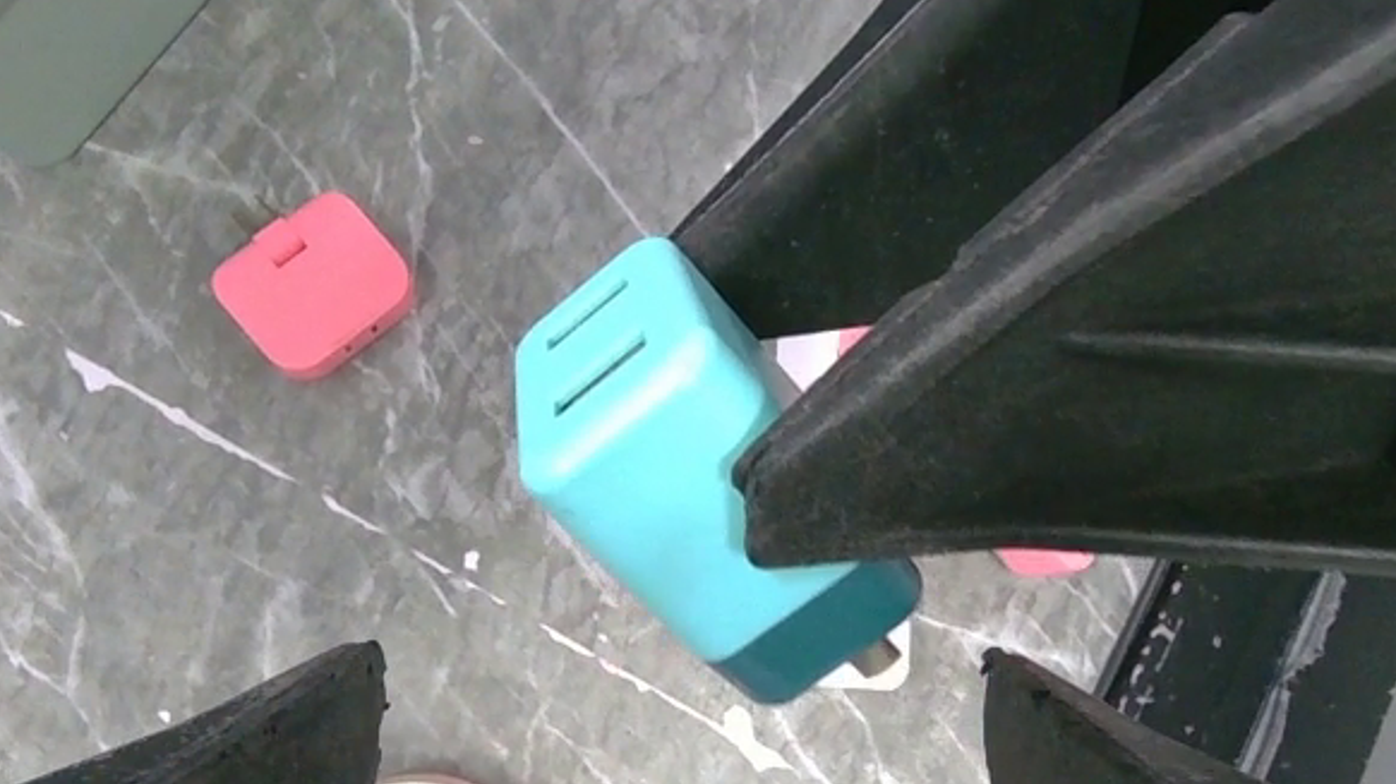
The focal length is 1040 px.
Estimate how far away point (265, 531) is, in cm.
40.5
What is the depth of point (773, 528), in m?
0.104
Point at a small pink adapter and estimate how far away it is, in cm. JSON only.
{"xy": [310, 286], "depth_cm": 40.3}
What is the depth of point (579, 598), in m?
0.420
